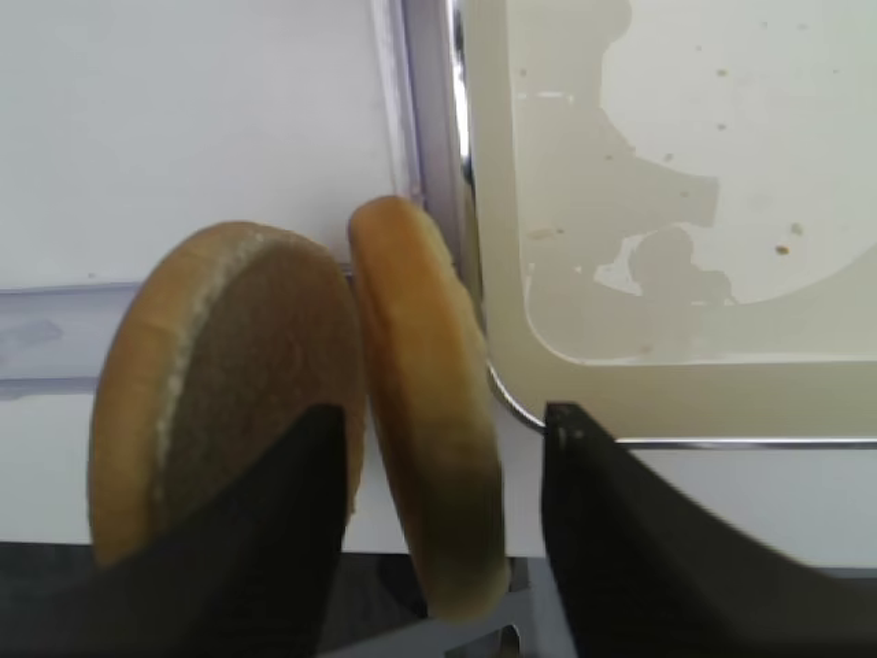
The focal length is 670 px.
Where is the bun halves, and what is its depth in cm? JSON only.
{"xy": [425, 411], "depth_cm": 10.7}
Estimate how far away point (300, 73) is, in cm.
17.1
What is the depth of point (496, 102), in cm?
16.5
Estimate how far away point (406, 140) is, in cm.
17.4
